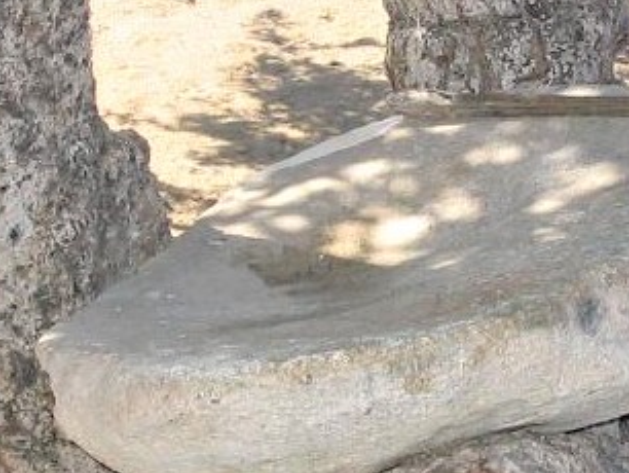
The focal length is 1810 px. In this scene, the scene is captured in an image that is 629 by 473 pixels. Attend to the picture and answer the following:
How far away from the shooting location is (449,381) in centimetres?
180

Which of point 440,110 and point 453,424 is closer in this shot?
point 453,424

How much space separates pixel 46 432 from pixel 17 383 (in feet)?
0.25

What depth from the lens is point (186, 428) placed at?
183 cm

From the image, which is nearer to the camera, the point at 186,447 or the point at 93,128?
the point at 186,447

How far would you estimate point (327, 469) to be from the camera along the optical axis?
74.4 inches

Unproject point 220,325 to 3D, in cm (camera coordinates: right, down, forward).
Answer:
(-10, 10, 206)

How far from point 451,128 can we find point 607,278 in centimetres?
78

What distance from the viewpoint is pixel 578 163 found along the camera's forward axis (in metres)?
2.39

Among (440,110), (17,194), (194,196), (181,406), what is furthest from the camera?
(194,196)

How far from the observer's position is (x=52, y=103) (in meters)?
2.20

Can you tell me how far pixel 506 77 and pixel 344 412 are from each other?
0.99 metres

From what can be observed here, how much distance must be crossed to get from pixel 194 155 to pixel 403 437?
5.99 m

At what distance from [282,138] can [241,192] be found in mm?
5221

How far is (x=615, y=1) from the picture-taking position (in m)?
2.74

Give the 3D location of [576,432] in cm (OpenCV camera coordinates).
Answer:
(31, 23, 213)

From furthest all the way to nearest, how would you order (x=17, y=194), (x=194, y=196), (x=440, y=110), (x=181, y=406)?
(x=194, y=196)
(x=440, y=110)
(x=17, y=194)
(x=181, y=406)

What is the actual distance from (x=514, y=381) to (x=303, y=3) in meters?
7.96

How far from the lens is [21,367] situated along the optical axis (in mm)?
2238

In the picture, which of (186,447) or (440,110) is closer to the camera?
(186,447)

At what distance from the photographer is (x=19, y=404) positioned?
227cm

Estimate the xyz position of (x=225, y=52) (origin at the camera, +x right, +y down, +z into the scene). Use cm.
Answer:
(-44, -91, 900)

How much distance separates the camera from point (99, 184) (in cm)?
227
